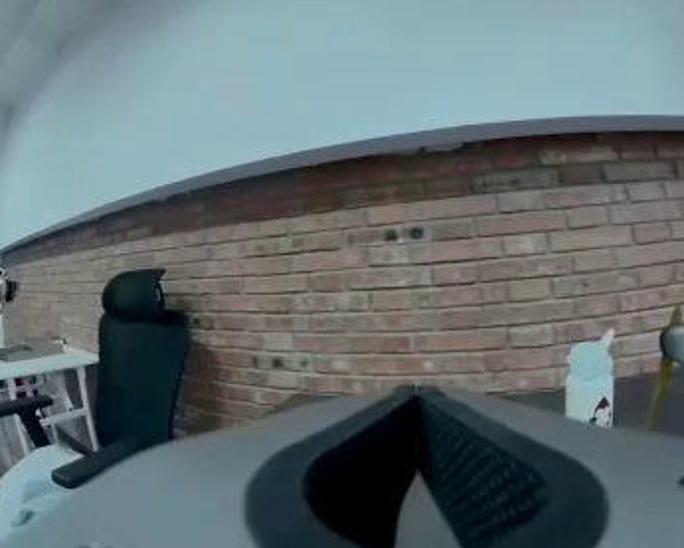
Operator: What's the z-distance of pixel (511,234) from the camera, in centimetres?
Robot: Looks like 67 cm.
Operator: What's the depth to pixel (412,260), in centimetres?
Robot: Estimated at 77 cm.
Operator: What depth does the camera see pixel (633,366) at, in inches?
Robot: Roughly 21 in from the viewpoint.
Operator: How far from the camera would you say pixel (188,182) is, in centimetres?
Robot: Somewhere near 97 cm.
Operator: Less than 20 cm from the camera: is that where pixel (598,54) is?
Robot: no
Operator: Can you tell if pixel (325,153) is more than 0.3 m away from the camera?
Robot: yes
